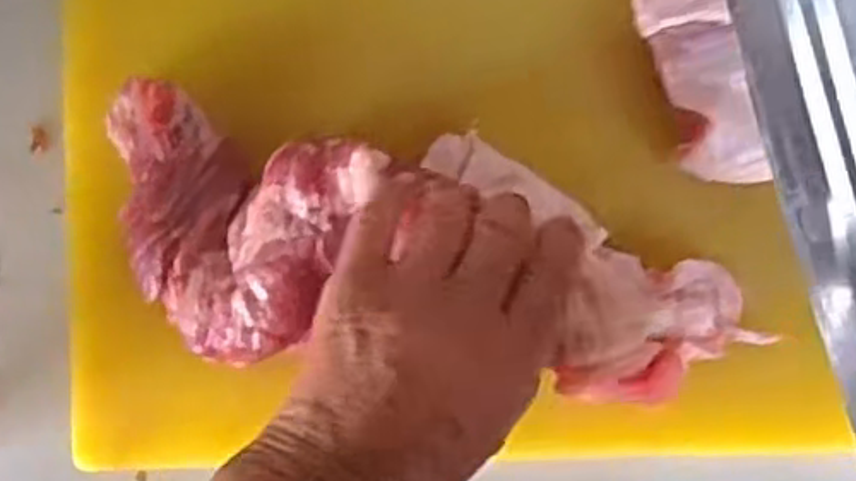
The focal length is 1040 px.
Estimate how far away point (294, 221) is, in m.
0.414
